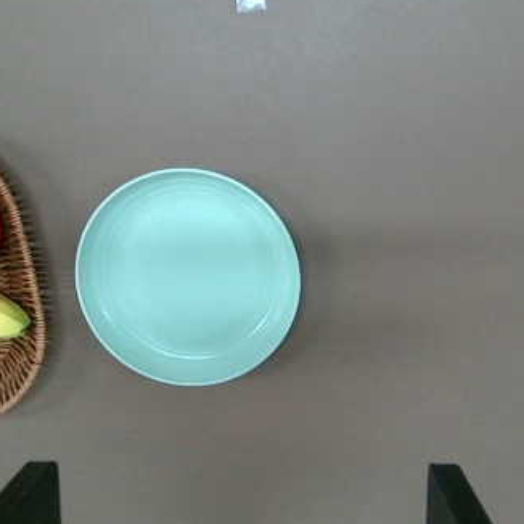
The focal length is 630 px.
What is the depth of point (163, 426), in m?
0.606
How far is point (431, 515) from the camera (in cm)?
14.6
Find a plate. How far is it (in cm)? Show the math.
Position in the image: (188, 274)
Opposite edges: (76, 277), (299, 277)
Size in pixels = 299 − 76 = 223 px
True size ≈ 19.9 cm
Distance = focal length × true size / size in pixels = 630 × 19.9 / 223 = 56.2 cm
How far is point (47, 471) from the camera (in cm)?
14.3
